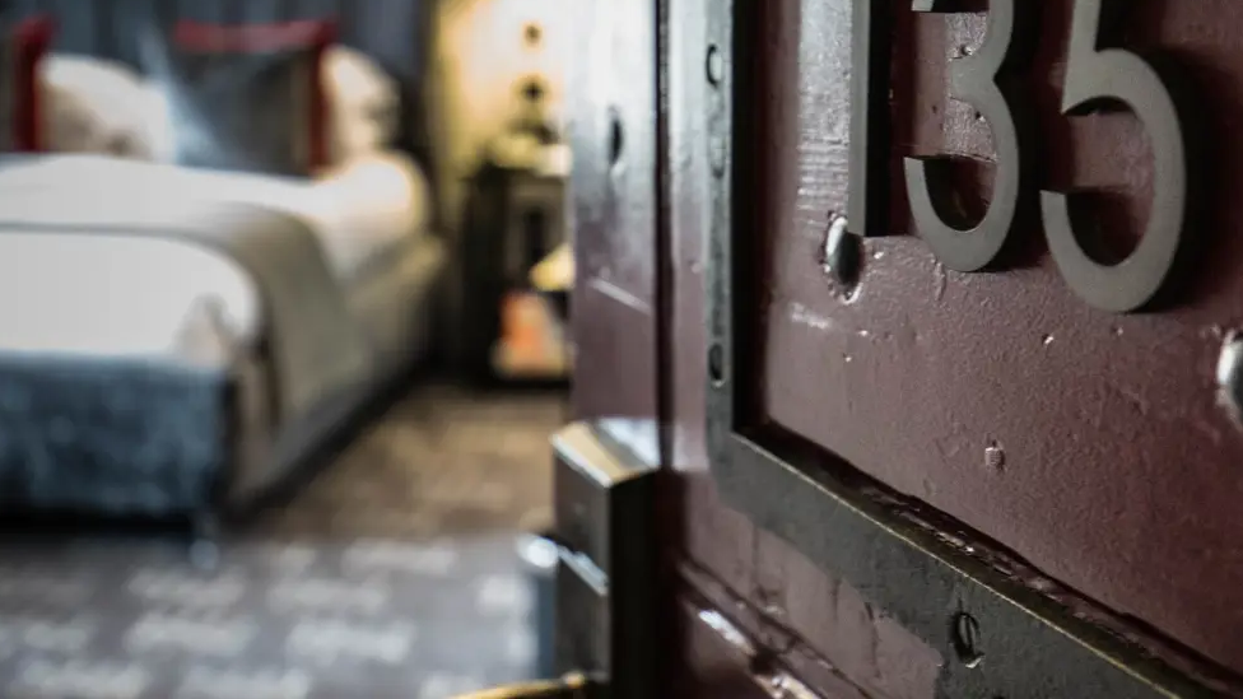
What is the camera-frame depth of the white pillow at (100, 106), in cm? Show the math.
Edges: (38, 106), (159, 106)
Physical span parallel to the image plane: about 32.9 cm
Span in pixels = 159 - 38 = 121 px
Focal length: about 1510 px
Depth = focal length * physical span / span in pixels = 1510 * 32.9 / 121 = 410.6 cm
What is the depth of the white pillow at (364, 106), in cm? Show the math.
Edges: (335, 44), (345, 163)
Physical span parallel to the image plane: about 33.2 cm
Span in pixels = sqrt((345 - 335)^2 + (163 - 44)^2) = 119 px
Depth = focal length * physical span / span in pixels = 1510 * 33.2 / 119 = 421.3 cm
